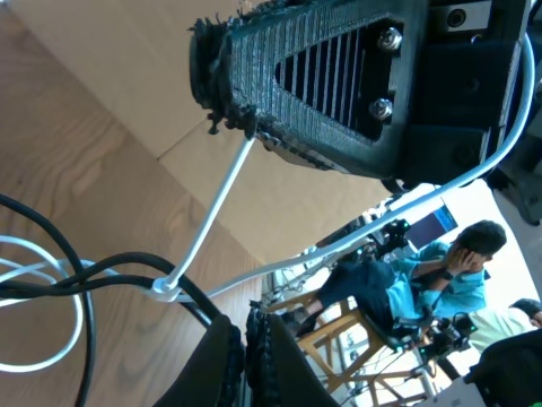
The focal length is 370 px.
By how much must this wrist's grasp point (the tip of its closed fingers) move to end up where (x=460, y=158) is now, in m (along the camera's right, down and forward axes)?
(0.067, -0.048, 0.027)

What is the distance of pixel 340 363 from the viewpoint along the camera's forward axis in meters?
2.151

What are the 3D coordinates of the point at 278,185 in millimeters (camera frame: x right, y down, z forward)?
(16, -41, 855)

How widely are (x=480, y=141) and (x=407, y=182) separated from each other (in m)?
0.025

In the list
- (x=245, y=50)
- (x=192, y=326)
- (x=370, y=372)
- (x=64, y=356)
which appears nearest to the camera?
(x=245, y=50)

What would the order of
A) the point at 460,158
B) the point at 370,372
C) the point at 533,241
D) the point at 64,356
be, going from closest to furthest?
1. the point at 460,158
2. the point at 533,241
3. the point at 64,356
4. the point at 370,372

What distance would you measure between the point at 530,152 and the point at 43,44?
2.740 feet

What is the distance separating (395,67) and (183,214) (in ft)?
2.357

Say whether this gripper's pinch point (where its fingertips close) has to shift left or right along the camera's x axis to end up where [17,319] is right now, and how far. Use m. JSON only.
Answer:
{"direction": "left", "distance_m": 0.274}

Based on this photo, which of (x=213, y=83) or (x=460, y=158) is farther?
(x=460, y=158)

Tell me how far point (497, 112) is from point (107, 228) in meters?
0.572

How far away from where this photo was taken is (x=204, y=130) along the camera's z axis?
0.789 metres

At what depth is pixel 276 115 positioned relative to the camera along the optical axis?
88 millimetres

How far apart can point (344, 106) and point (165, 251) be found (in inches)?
24.04

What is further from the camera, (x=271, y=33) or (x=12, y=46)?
(x=12, y=46)

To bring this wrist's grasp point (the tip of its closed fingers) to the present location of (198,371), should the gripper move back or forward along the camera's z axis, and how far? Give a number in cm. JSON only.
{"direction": "back", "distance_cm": 3.1}

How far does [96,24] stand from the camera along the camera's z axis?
0.690m

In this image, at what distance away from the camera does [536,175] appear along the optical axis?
206 mm

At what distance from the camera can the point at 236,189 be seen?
0.858m

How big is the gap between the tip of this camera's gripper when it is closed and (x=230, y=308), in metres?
0.675

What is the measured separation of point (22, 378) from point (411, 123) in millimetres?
433

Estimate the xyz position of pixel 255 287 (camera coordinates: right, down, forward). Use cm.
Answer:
(-3.8, 20.1, 87.7)

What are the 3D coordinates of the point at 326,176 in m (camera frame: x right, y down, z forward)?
(0.125, -0.060, 0.840)

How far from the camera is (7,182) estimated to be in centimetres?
47.1

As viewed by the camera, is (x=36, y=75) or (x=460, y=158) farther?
(x=36, y=75)

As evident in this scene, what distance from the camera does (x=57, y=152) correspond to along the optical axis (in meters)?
0.578

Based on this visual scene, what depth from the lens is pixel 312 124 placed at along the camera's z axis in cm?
9.7
